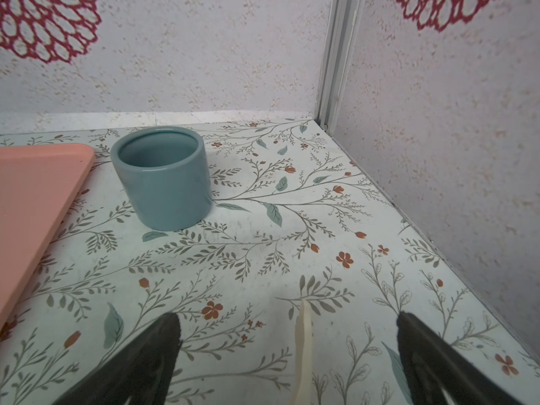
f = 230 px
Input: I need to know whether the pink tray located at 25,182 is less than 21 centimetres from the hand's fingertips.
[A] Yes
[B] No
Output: B
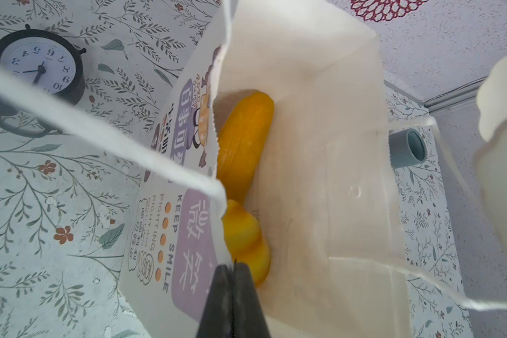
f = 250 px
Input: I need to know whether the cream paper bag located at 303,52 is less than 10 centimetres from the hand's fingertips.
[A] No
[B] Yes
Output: A
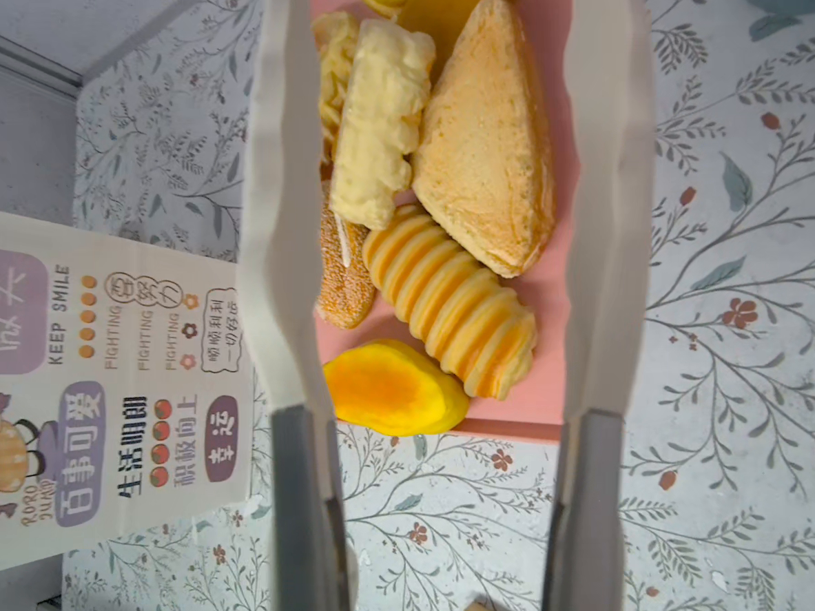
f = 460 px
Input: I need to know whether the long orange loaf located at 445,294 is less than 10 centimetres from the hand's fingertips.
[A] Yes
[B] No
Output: B
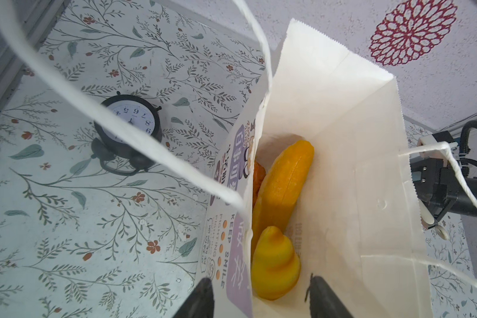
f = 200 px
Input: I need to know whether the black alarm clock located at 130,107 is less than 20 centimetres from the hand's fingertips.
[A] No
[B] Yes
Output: A
